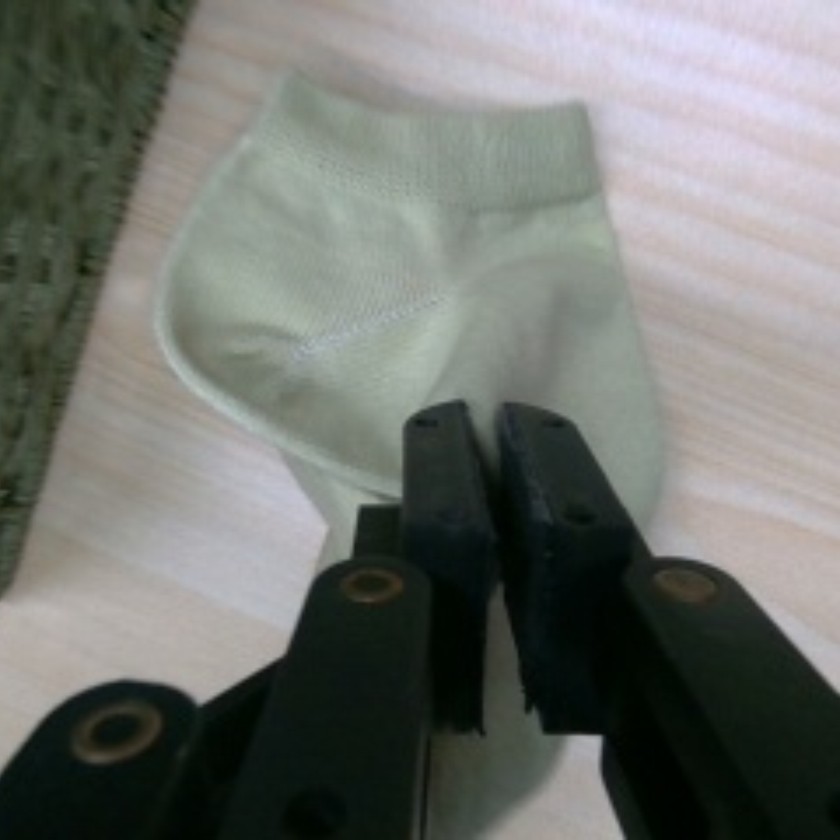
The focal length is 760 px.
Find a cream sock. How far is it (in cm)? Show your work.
Position in the image: (393, 271)
Endpoints: (157, 337), (619, 281)
Apparent size = √((619 - 157)² + (337 - 281)²) = 465 px
True size ≈ 10.0 cm
Depth = focal length × true size / apparent size = 760 × 10.0 / 465 = 16.3 cm
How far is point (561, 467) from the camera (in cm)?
9.1
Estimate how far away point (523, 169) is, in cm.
15.7
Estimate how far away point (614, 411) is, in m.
0.16
